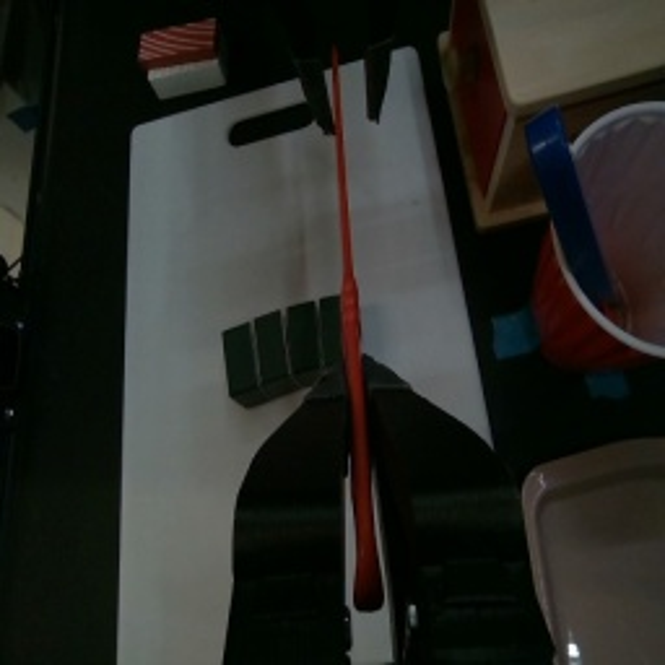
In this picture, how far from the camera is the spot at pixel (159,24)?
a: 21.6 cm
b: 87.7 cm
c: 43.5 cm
c
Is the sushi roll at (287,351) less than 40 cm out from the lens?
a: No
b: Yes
b
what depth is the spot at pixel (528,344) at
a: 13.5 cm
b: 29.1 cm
b
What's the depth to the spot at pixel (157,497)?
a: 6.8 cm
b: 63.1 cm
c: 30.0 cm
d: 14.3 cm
c
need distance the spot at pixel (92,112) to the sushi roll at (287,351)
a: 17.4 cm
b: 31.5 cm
b
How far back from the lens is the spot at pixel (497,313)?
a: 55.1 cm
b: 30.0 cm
b
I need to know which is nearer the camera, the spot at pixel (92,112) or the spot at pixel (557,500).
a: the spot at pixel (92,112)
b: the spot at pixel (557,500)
b
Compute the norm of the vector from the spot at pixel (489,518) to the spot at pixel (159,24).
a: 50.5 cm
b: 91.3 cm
a
